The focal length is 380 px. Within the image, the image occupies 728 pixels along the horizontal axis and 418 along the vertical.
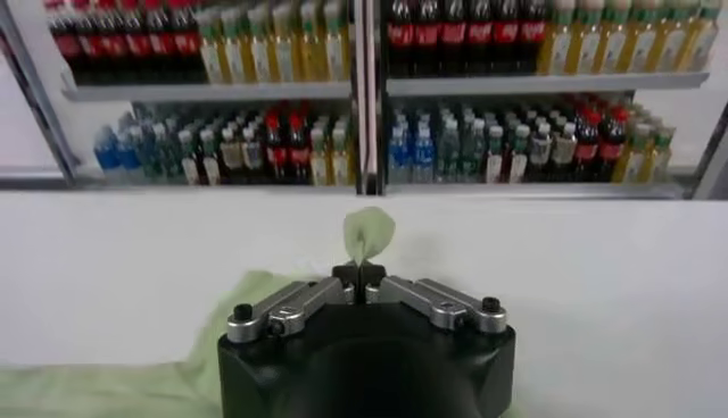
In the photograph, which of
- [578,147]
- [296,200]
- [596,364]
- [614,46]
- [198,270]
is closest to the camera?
[596,364]

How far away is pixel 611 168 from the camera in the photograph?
1158 millimetres

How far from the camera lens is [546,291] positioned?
0.813 ft

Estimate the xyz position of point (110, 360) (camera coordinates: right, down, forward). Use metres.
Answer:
(-0.146, 0.083, 0.211)

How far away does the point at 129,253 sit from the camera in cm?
29.6

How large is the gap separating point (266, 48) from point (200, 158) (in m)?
0.430

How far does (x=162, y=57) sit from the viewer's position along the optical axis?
1.099m

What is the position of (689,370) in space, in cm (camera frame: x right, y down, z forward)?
(16.9, 8.3, 19.6)

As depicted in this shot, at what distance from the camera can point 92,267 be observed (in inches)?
11.09

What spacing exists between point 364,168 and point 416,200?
78.1 centimetres

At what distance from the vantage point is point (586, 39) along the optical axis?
1.004 m

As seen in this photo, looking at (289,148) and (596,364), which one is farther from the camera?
(289,148)

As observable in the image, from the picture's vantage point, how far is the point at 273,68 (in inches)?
43.19

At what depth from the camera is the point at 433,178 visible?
4.005 feet

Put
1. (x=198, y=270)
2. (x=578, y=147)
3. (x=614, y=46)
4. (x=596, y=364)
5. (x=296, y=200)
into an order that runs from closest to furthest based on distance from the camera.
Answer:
1. (x=596, y=364)
2. (x=198, y=270)
3. (x=296, y=200)
4. (x=614, y=46)
5. (x=578, y=147)

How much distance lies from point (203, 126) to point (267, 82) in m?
0.346

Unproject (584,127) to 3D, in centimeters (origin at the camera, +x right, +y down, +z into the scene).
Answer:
(64.2, -25.6, 111.6)

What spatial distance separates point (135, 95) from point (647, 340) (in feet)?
4.309

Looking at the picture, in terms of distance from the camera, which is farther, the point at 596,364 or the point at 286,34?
the point at 286,34

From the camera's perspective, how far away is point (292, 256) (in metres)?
0.287

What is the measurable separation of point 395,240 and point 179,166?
3.843 ft

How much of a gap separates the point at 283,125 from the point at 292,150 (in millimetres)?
91

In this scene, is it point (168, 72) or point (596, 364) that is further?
point (168, 72)
